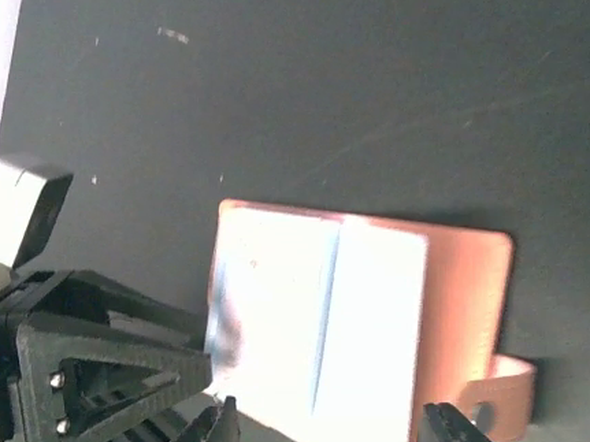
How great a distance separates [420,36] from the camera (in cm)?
21.7

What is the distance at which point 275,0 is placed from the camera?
0.930 feet

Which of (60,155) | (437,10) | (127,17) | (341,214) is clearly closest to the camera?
(437,10)

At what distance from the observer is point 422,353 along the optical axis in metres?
0.19

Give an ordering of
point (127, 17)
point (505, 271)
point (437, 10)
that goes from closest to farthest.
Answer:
point (505, 271) → point (437, 10) → point (127, 17)

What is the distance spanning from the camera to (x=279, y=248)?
242 millimetres

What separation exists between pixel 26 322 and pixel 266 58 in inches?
6.71

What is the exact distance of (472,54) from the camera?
19.9 centimetres

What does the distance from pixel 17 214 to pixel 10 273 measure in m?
0.05

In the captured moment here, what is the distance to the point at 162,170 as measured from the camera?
0.34 metres

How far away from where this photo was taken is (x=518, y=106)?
0.607 feet

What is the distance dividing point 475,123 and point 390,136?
37 mm

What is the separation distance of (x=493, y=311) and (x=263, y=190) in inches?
5.31

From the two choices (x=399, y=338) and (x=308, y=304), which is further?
(x=308, y=304)

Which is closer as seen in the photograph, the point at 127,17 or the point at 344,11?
the point at 344,11

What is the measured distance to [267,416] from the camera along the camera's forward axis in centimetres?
23.9

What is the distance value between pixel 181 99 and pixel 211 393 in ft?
0.59

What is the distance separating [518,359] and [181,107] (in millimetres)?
246

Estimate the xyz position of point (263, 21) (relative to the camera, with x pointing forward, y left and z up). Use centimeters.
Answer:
(28.9, 1.6, 10.6)

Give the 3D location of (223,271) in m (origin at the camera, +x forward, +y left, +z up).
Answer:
(0.266, 0.035, -0.025)

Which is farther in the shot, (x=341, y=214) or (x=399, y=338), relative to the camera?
(x=341, y=214)

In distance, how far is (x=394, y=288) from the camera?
0.20 meters

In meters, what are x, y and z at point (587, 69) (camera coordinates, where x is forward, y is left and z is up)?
(0.170, -0.094, 0.049)
